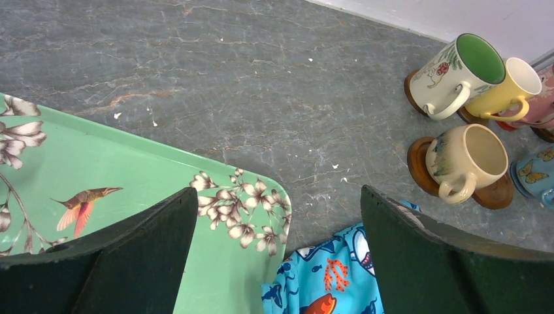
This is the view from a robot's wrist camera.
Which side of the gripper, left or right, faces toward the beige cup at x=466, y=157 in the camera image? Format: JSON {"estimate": "right"}
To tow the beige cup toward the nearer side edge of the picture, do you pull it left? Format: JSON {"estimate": "no"}
